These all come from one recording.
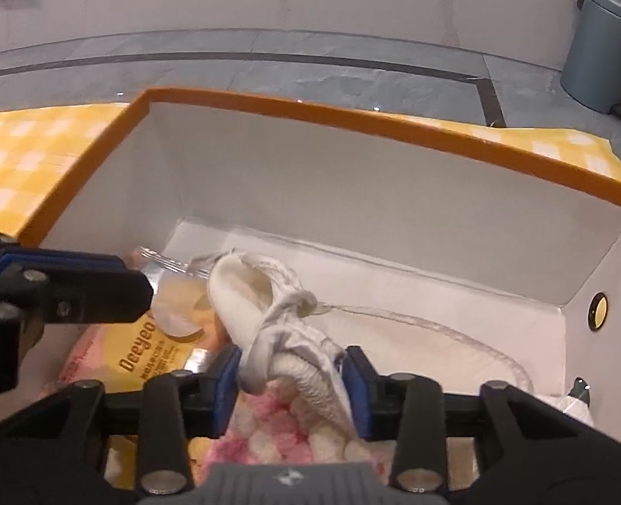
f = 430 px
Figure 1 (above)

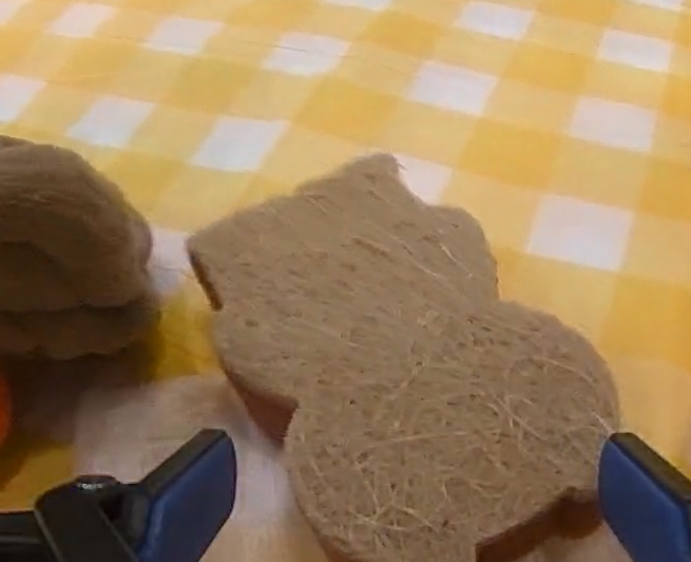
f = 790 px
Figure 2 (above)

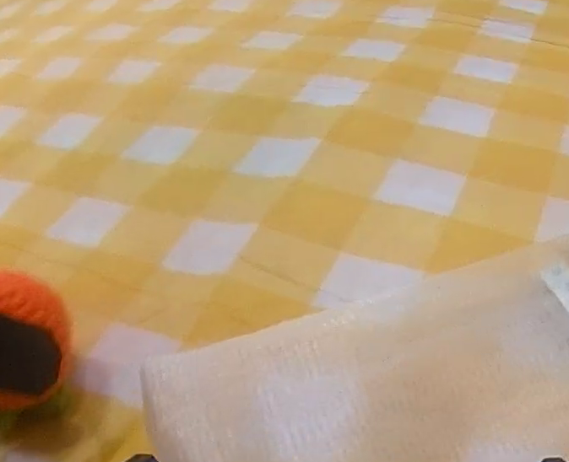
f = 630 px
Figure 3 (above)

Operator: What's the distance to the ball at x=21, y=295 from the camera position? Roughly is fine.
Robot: 18 centimeters
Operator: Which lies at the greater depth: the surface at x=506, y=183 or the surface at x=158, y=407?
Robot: the surface at x=506, y=183
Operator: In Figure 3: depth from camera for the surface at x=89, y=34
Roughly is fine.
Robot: 43 centimeters
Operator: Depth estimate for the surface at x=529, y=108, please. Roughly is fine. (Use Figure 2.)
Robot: 28 centimeters
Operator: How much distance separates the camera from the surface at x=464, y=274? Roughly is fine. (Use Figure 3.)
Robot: 21 centimeters
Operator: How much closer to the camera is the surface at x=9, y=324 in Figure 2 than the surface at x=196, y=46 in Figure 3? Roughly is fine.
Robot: 19 centimeters
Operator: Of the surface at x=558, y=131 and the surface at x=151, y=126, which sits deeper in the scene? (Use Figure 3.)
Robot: the surface at x=151, y=126
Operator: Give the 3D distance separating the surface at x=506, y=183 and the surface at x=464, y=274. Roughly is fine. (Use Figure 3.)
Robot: 6 centimeters
